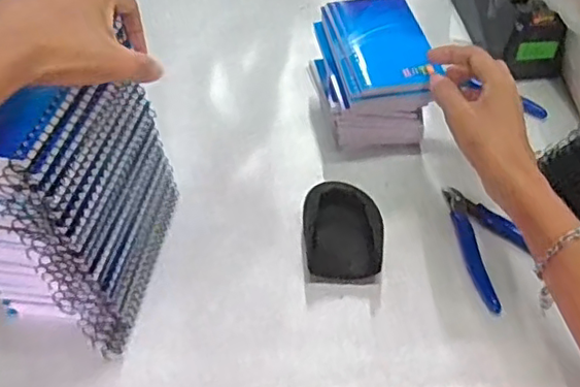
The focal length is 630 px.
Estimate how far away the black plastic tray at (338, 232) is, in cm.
52.8
